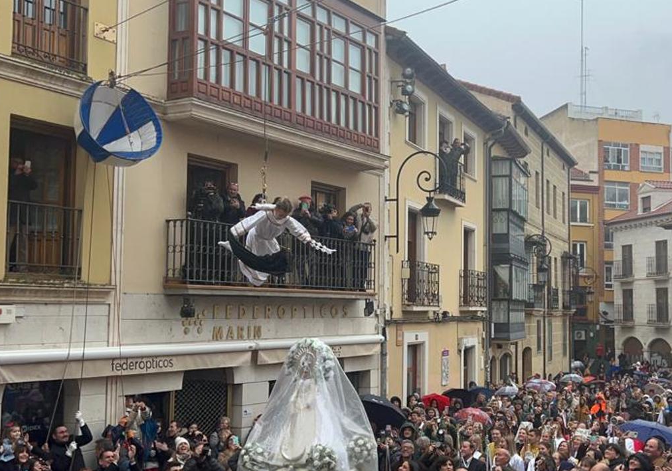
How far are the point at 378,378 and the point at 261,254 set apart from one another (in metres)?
8.95

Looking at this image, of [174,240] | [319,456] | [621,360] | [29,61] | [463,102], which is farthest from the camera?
[621,360]

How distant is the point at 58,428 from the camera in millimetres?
10926

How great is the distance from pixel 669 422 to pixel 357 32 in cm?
1026

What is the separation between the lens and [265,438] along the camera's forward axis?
995cm

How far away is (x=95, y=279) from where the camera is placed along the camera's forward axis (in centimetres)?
1268

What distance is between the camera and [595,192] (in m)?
50.2

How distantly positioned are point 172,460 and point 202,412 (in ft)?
16.8

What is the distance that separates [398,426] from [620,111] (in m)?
46.0

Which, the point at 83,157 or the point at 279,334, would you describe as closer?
the point at 83,157

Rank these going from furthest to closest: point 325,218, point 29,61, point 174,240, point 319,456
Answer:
1. point 325,218
2. point 174,240
3. point 29,61
4. point 319,456

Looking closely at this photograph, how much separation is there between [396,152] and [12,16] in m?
10.9

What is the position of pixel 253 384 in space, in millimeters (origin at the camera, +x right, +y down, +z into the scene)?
(-1428, 2580, 15575)

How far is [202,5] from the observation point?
46.4ft

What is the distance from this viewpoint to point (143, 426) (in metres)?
12.6

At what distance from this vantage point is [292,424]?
9.91 metres

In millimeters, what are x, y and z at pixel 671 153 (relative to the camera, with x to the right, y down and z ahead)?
(19966, -4906, 53861)

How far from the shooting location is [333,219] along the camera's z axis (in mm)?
17005

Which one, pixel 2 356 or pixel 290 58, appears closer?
pixel 2 356

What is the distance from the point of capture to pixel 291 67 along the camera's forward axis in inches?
636

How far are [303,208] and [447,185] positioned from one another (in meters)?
8.14

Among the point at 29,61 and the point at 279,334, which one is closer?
the point at 29,61

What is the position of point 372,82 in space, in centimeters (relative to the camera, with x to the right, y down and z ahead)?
(75, -318, 1876)
